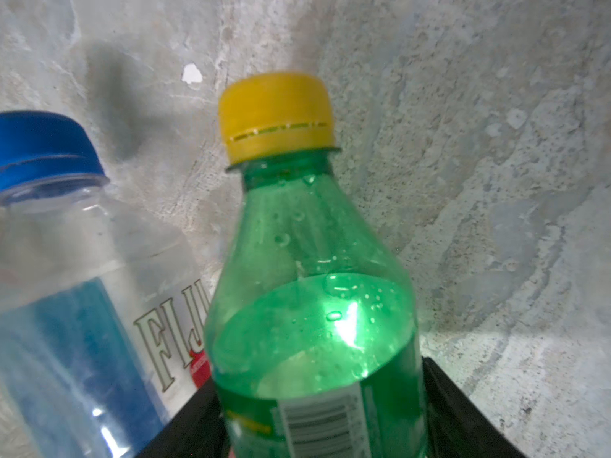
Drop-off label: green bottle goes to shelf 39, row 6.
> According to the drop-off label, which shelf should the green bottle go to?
The green bottle should go to shelf 39.
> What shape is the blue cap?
The blue cap is a short, round cylinder.
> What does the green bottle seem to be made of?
It seems to be made of clear green plastic.
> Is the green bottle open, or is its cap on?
Cap on
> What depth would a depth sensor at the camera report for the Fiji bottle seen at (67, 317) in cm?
around 8.6 cm
